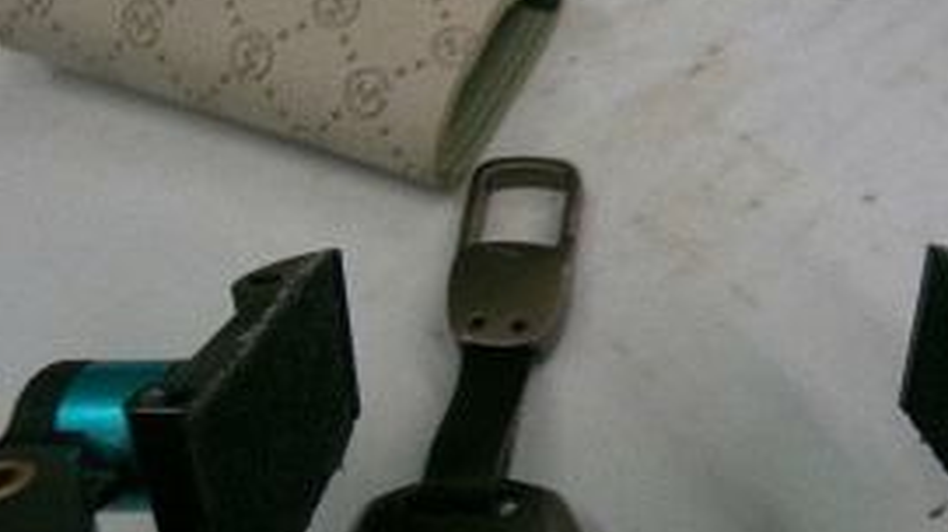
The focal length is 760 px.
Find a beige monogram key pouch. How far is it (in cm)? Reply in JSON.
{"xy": [344, 29], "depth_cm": 13.3}
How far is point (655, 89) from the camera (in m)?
0.156
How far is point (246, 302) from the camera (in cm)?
8.0
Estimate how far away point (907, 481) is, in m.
0.114
